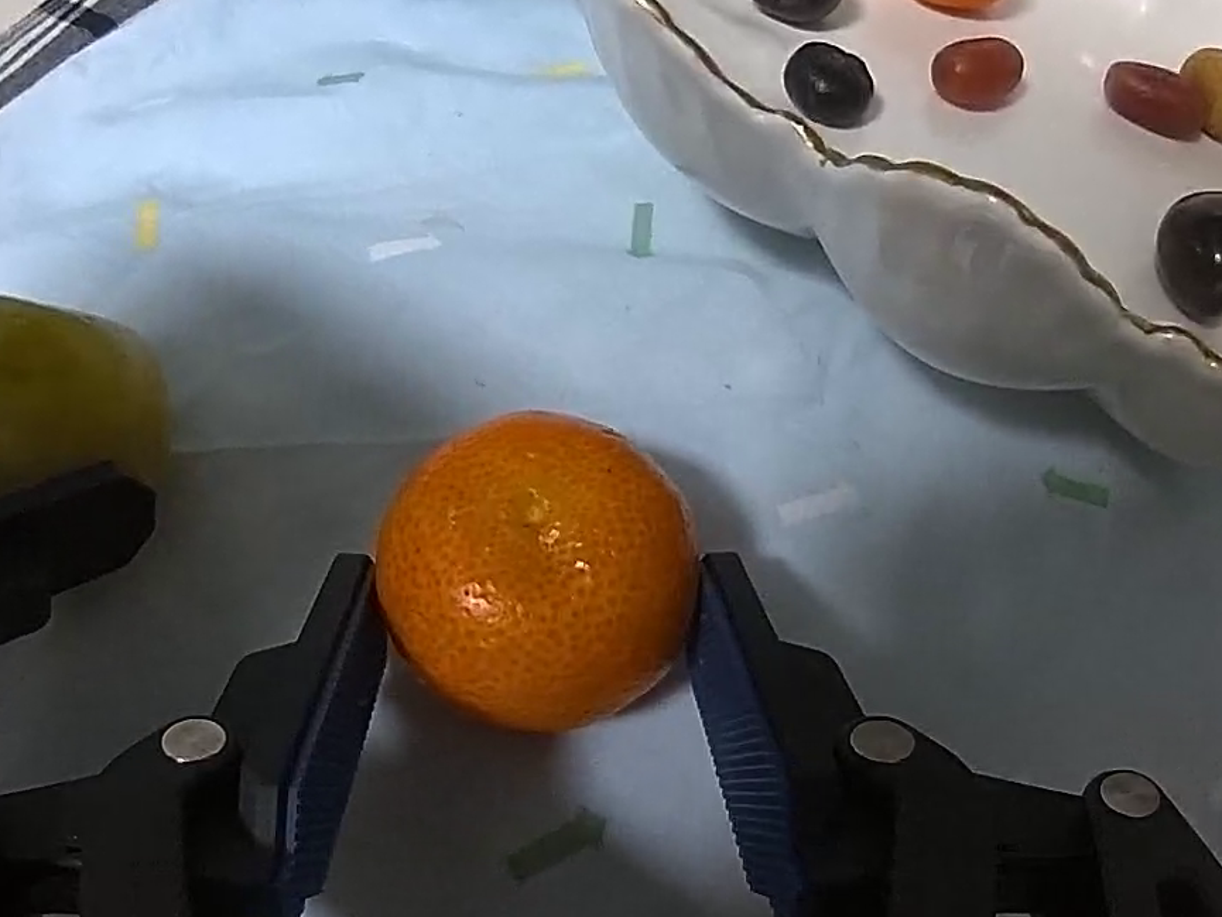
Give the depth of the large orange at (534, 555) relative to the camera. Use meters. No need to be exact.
0.10 m
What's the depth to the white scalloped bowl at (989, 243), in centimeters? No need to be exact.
9 cm
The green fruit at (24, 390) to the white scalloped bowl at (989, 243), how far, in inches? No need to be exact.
5 in
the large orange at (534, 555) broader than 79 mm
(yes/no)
No
